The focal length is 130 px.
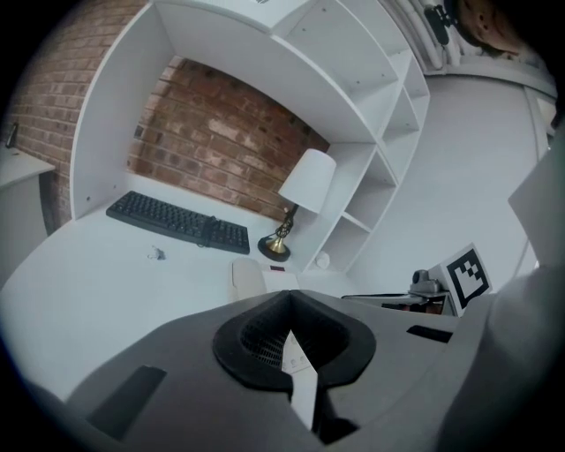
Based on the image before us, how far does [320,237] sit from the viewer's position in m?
0.44

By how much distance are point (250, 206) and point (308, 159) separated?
1.094 feet

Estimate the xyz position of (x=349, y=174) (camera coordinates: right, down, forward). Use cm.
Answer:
(21.3, -16.7, 40.6)

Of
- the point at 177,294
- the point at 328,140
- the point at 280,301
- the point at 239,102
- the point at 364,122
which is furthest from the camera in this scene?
the point at 328,140

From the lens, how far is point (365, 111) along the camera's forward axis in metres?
0.36

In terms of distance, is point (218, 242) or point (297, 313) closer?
point (297, 313)

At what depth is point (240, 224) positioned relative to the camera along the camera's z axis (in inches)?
19.60

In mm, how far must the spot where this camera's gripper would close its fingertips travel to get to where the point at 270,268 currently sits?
189

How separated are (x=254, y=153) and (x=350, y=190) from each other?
0.39 metres

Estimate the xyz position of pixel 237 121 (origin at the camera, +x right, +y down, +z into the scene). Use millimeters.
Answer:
(-176, -389, 416)

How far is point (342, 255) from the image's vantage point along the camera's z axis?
0.63m

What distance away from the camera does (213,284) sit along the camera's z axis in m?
0.26

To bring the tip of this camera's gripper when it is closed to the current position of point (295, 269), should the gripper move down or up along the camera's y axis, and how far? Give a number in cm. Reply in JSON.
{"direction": "down", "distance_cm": 10.9}

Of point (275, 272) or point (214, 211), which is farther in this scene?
point (214, 211)

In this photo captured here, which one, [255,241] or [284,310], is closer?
[284,310]

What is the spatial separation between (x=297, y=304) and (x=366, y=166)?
1.429ft

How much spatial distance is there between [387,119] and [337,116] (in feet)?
0.61

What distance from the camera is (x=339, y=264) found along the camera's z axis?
2.065 ft

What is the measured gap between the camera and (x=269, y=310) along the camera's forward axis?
0.08 m

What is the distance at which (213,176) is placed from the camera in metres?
0.48

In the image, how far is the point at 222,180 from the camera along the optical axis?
49.8cm

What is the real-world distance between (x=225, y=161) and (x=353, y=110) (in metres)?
0.46

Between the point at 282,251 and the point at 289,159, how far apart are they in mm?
397

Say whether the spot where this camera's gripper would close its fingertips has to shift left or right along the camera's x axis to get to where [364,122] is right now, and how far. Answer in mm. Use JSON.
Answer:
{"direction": "right", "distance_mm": 210}

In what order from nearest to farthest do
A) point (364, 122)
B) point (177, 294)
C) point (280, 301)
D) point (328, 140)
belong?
1. point (280, 301)
2. point (177, 294)
3. point (364, 122)
4. point (328, 140)

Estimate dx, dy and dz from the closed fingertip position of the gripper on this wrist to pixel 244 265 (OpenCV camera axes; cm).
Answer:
(-8.1, 2.0, 12.1)

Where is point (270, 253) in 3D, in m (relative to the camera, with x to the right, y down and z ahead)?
(-0.048, 0.099, 0.447)
